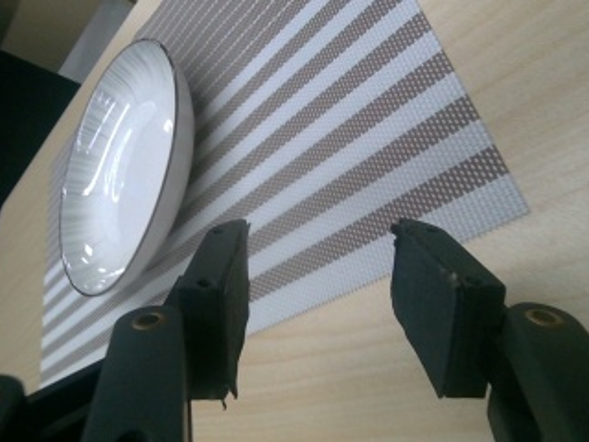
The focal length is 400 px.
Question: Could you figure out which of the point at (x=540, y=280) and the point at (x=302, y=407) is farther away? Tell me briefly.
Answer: That's the point at (x=302, y=407).

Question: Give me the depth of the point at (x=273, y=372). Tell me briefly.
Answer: 18.7 centimeters, roughly.

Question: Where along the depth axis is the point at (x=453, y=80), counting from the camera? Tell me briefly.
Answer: Somewhere near 15.1 centimeters.

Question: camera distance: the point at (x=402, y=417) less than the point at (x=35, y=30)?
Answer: yes

